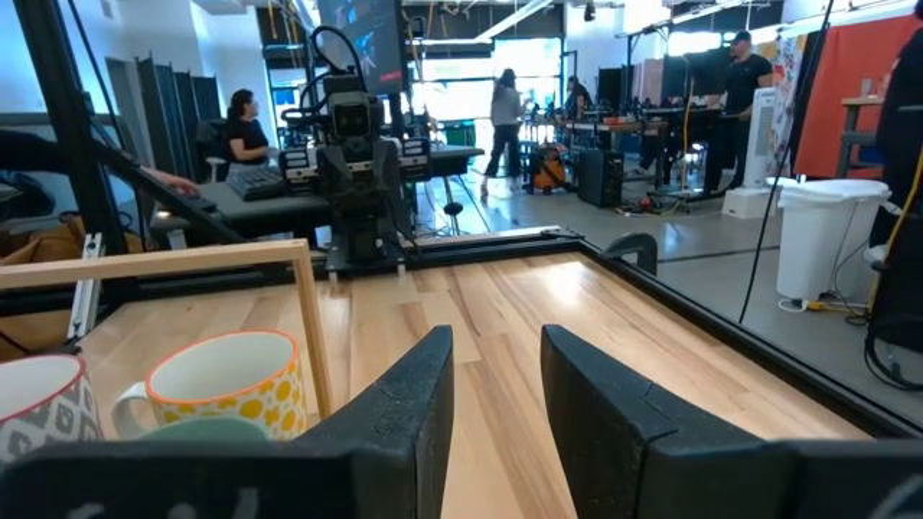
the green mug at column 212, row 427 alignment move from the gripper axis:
5.3 inches left, then 4.2 inches down
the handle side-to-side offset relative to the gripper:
8.1 inches left
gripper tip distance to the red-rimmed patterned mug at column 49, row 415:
11.3 inches
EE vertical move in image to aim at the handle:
Down
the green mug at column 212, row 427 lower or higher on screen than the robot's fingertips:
Lower
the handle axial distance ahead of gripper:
5.5 inches
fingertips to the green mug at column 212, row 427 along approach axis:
3.8 inches
